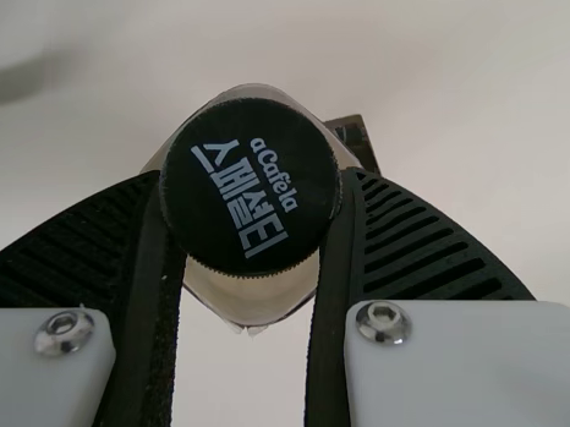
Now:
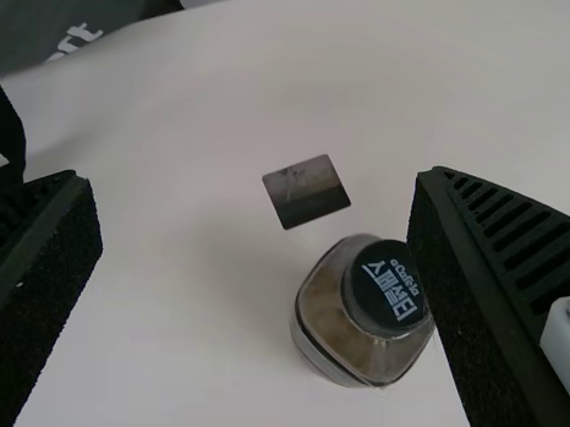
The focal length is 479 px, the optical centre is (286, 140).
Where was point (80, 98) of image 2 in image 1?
[61, 4]
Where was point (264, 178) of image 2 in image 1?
hidden
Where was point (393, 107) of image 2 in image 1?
[442, 63]
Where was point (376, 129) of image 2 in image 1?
[419, 88]
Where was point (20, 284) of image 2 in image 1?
on the gripper
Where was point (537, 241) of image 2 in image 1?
on the gripper
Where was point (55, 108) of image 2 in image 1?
[29, 13]
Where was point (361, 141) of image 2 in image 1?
[400, 101]
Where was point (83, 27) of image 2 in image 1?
out of view
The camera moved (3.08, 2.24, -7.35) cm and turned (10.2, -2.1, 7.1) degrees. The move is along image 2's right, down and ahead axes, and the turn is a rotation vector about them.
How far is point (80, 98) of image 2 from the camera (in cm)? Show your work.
Same point in image 1: (61, 4)
Lens distortion: small
Without the rotation = (61, 4) rotated by (-10.2, 2.1, -7.1) degrees = (79, 120)
Parallax in y = 120 - 98 = 22 px
Pixels from centre = 120 - 140 = -20 px
Depth = (focal length * move down - pixels from centre * move ahead) / parallax = (479 * 2.24 - (-20) * (-7.35)) / 22 = (1072.96 - 147) / 22 = 925.96 / 22 = 42.1 cm
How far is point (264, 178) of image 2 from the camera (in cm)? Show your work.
Same point in image 1: hidden, so can't triangulate
Depth ~ 40.2 cm
